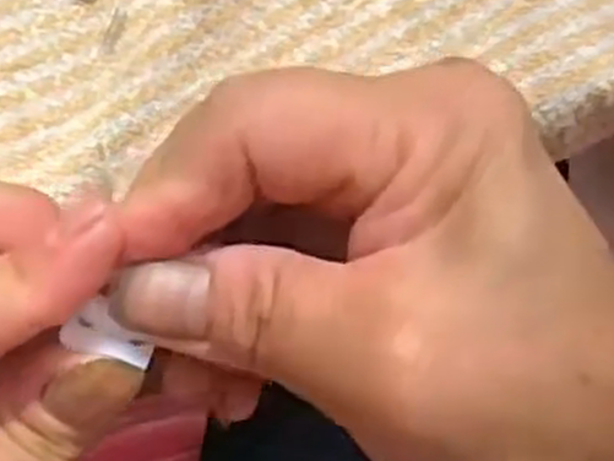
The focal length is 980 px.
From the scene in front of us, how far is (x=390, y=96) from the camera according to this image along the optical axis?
169 mm

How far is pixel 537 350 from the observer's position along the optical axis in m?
0.158

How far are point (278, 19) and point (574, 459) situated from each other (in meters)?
0.174

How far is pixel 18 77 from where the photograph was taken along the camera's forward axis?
28.2 cm

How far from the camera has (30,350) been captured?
17.8 cm

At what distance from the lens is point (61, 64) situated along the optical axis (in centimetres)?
28.4

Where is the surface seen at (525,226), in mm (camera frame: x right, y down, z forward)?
(35, -1, 161)

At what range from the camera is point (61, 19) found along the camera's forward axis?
285mm

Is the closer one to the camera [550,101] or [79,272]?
[79,272]

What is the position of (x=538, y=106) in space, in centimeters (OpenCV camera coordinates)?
(7.0, -3.8, 30.8)

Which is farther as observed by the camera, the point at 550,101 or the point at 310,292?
the point at 550,101

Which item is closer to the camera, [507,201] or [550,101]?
[507,201]

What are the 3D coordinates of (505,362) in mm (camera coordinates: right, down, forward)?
(30, 20, 156)

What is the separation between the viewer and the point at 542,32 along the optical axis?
0.308m

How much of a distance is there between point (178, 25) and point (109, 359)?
135 millimetres

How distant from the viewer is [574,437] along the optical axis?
0.162 metres

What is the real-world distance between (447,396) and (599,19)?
0.195m

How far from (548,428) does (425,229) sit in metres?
0.037

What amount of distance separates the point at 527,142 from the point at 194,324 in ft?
0.215

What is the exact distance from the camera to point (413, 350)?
15.4 centimetres

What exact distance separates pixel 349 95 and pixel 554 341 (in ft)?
0.171
